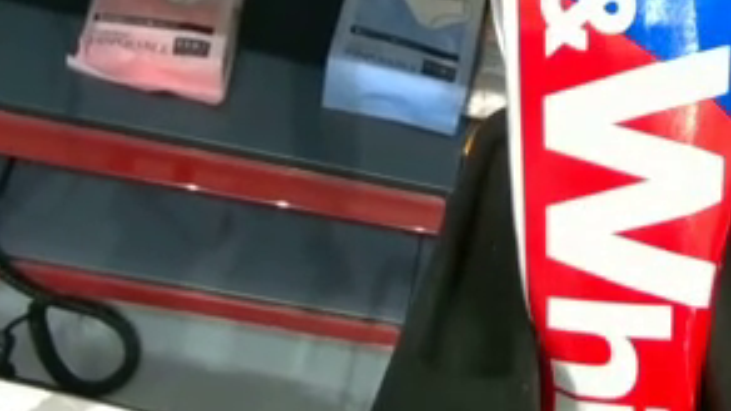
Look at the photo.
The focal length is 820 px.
The point at x=126, y=154 is it farther from camera than the point at x=339, y=349? Yes or no?

no

which is deeper the point at x=411, y=136 or the point at x=314, y=317
Use a full sentence.

Of the point at x=411, y=136 and the point at x=314, y=317, the camera is farther from the point at x=314, y=317.

Straight-line distance, the point at x=411, y=136 to the point at x=126, y=154? Use cm. Use a full sentence.

The straight-line distance between the point at x=411, y=136 and the point at x=126, y=154 is 23.5 cm.

Which sits in front relative to the camera, the point at x=236, y=407 or the point at x=3, y=3? Use a full sentence.

Of the point at x=236, y=407 and the point at x=3, y=3, the shallower in depth is the point at x=3, y=3.

Give me the direct distance from the point at x=3, y=3 to the point at x=339, y=349. Use cm. Use a full sentence.

The distance of the point at x=3, y=3 from the point at x=339, y=349 is about 59.4 cm.

What's the distance to the point at x=231, y=352 from the camera position? Use cm. Use a full sentence.

The distance between the lens and the point at x=231, y=352 is 112.4 cm.

